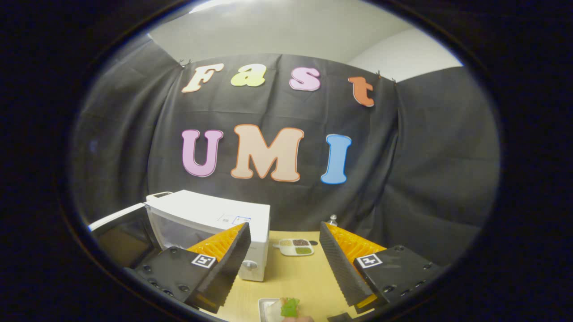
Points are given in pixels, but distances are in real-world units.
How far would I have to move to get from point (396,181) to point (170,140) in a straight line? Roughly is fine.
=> 155 cm.
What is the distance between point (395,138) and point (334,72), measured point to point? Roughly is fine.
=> 70 cm.
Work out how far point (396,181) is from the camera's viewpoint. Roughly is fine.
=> 74 cm.
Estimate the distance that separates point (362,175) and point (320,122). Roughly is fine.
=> 44 cm.
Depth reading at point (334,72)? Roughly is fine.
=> 80 cm.
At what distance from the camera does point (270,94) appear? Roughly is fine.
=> 76 cm.
